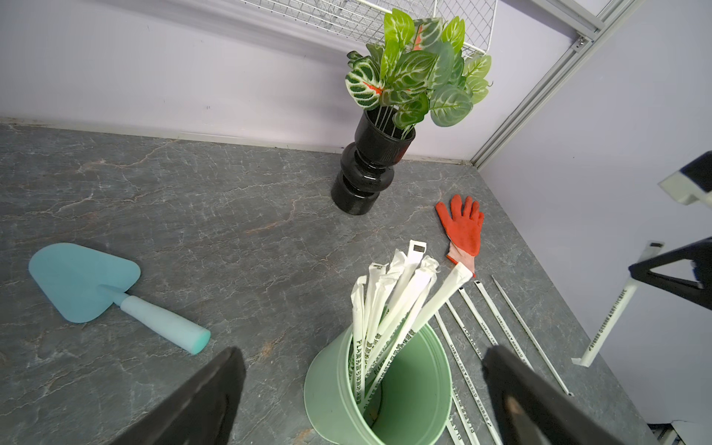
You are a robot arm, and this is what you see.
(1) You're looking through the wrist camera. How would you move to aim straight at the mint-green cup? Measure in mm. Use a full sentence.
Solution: To face the mint-green cup head-on, the hand should translate 54 millimeters right and 184 millimeters down.
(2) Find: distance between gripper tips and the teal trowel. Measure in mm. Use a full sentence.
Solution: The straight-line distance between the gripper tips and the teal trowel is 370 millimeters.
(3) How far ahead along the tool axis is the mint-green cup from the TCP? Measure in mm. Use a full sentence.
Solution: The remaining forward travel before the fingers are even with the mint-green cup is 79 millimeters.
